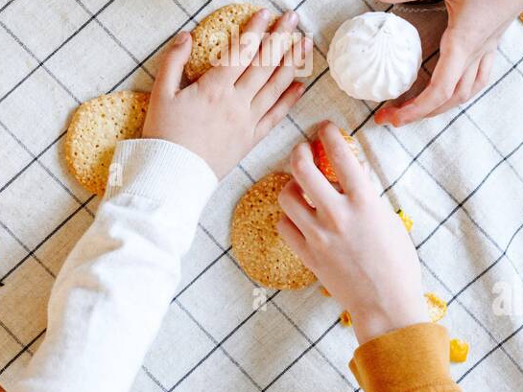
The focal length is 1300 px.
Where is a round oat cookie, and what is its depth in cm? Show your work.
Pixel: (266, 238)
Edge pixels: (252, 186), (280, 288)
Span in the image = √((280 - 252)² + (288 - 186)²) = 106 px
Actual span ≈ 6.7 cm
Distance from the camera = focal length · actual span / span in the image = 1300 · 6.7 / 106 = 82.2 cm
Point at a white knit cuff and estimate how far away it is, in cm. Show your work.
Pixel: (161, 175)
Edge pixels: (111, 161), (212, 190)
Span in the image = √((212 - 111)² + (190 - 161)²) = 105 px
Actual span ≈ 6.4 cm
Distance from the camera = focal length · actual span / span in the image = 1300 · 6.4 / 105 = 79.2 cm
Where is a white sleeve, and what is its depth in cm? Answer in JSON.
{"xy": [100, 314], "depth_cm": 73.6}
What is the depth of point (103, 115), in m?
0.813
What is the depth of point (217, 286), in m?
0.822
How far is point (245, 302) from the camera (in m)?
0.823
